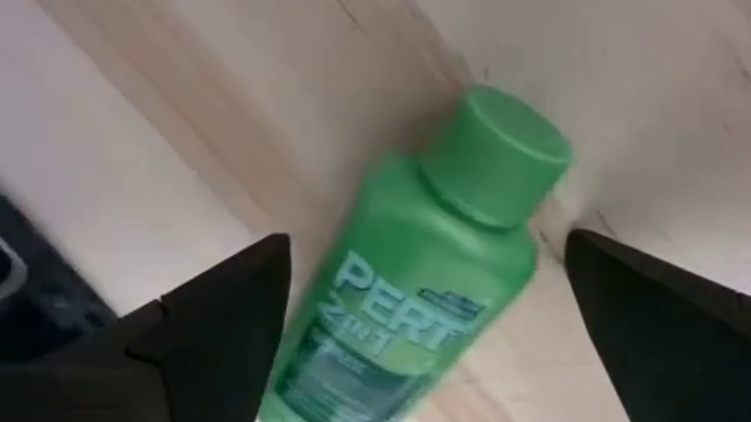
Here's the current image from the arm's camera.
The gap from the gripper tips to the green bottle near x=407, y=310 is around 0.9 inches.
